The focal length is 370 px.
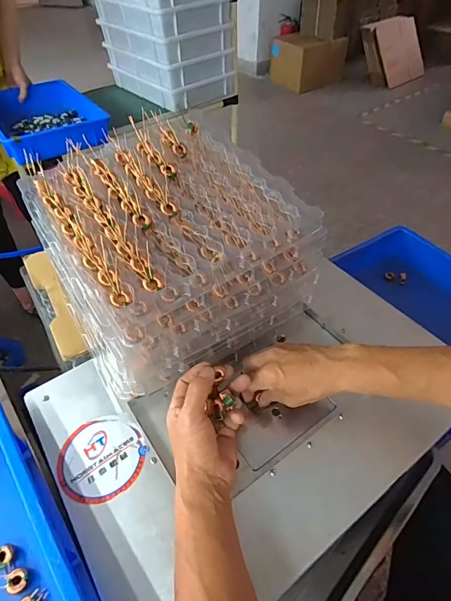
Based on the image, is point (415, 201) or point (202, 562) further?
point (415, 201)

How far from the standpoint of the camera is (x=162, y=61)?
1122mm

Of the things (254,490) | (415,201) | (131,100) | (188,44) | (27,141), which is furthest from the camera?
(415,201)

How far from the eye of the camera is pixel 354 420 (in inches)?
18.68

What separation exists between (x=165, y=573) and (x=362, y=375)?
27.6 centimetres

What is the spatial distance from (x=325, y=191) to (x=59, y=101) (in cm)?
139.8

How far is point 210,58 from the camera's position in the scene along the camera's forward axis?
3.886 ft

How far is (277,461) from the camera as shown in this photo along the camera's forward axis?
0.43m

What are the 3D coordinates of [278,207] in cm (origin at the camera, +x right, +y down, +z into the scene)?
(6.8, -12.0, 47.8)

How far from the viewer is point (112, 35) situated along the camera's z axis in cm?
123.7

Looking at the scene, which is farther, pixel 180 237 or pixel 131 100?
pixel 131 100

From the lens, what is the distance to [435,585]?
494 mm

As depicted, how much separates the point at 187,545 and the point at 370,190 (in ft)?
7.06

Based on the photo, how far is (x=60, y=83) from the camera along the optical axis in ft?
4.02

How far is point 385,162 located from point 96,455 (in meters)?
2.17

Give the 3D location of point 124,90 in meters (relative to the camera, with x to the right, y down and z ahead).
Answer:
(-0.369, -0.764, 1.356)

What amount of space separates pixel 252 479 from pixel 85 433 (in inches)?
8.04

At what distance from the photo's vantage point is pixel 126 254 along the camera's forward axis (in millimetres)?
413

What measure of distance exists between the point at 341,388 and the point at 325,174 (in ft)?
6.19

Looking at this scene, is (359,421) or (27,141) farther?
(27,141)

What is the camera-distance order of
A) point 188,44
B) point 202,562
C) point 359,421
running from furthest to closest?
point 188,44, point 359,421, point 202,562

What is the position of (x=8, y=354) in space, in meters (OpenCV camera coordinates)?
(-0.796, 0.197, 1.364)

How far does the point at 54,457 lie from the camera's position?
0.43 metres
